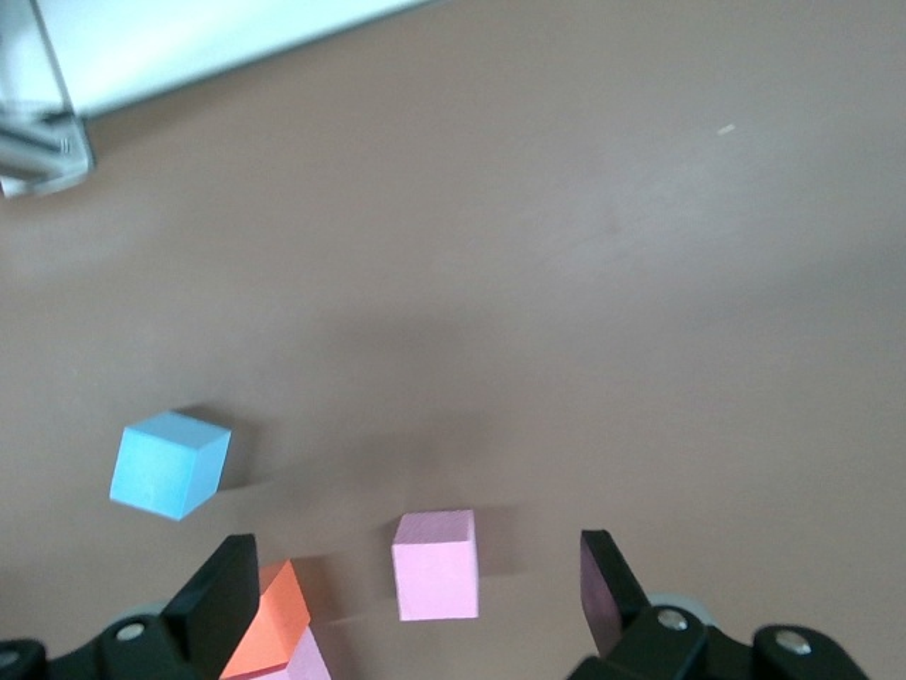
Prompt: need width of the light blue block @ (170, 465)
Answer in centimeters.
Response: Approximately 8.3 centimeters.

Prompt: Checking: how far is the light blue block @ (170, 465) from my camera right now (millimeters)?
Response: It's 423 millimeters away.

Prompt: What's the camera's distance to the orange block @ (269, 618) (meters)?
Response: Estimated at 0.434 meters.

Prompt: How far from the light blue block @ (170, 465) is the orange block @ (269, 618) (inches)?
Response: Approximately 5.7 inches.

